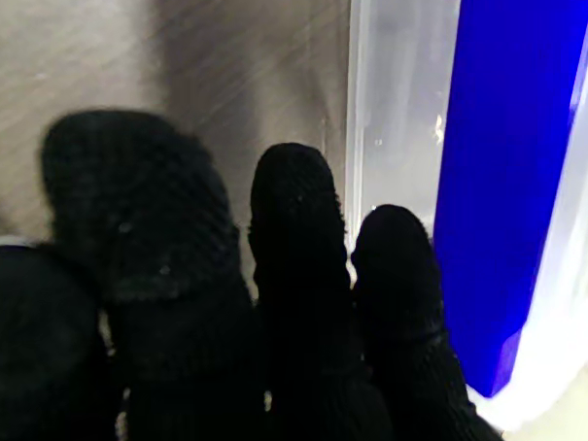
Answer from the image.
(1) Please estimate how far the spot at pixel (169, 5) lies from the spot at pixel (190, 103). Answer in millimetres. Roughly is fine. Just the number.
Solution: 22
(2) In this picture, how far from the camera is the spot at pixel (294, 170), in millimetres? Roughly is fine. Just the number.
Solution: 103
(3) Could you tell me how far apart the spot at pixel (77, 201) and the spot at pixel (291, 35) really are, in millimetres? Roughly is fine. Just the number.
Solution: 89
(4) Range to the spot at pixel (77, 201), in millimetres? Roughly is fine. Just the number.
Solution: 66
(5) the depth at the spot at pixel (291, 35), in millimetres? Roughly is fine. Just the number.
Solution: 137
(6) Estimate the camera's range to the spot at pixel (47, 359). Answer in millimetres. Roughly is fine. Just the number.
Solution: 70
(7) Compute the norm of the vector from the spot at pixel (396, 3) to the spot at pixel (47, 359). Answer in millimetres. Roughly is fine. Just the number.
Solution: 131
